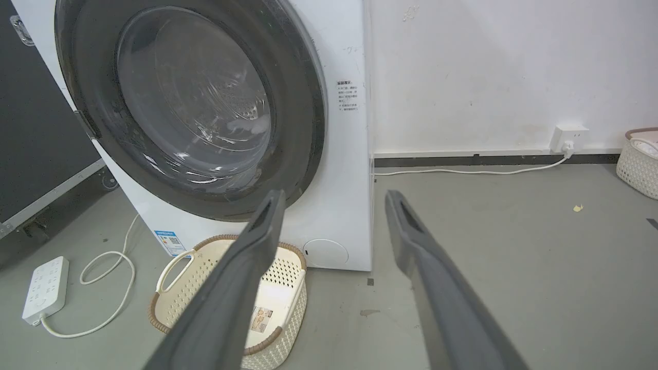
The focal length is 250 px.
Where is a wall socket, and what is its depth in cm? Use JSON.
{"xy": [569, 131], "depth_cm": 82.9}
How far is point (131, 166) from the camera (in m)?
0.513
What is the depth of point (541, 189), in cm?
83.0
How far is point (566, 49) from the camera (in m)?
0.726
